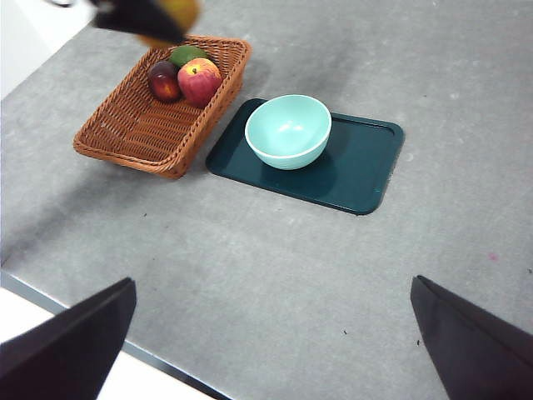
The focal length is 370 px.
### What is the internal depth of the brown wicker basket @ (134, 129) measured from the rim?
57 millimeters.

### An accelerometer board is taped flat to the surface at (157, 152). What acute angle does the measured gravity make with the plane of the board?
90°.

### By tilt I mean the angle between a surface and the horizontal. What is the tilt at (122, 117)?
75°.

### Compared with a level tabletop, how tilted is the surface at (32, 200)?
0°.

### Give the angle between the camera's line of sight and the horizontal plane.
54°.

